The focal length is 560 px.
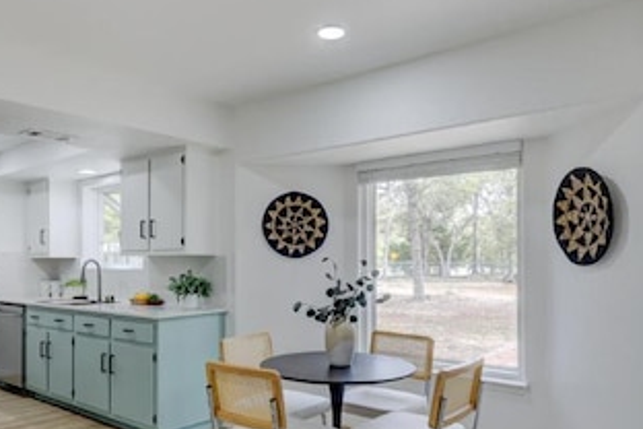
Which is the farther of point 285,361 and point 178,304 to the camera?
point 178,304

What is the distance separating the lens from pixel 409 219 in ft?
14.1

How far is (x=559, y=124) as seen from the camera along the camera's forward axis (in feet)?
10.8

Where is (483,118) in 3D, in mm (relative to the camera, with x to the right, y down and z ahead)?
(898, -522, 3253)

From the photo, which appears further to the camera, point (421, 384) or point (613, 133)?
point (421, 384)

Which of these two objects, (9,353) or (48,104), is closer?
(48,104)

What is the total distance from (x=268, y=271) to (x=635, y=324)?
2.63m

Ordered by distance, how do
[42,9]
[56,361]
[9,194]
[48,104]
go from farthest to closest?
[9,194] > [56,361] > [48,104] > [42,9]

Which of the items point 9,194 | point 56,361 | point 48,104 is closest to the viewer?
point 48,104

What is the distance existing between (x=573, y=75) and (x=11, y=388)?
5590 mm

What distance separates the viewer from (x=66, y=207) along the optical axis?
19.6ft

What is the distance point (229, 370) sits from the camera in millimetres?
2399

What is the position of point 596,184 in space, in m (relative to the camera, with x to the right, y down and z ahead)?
(1.42, -0.14, 3.01)

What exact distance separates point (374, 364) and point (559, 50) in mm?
1868

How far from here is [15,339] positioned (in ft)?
17.2

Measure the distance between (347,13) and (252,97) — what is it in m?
1.57

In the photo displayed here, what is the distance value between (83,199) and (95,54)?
303 cm

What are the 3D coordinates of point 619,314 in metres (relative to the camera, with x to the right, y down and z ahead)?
(1.48, 0.51, 2.84)

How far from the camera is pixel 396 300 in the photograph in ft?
14.3

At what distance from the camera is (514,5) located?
2.86 metres

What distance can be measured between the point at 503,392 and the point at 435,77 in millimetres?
2022

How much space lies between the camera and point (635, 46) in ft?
9.02

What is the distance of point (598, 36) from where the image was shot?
2.87 m
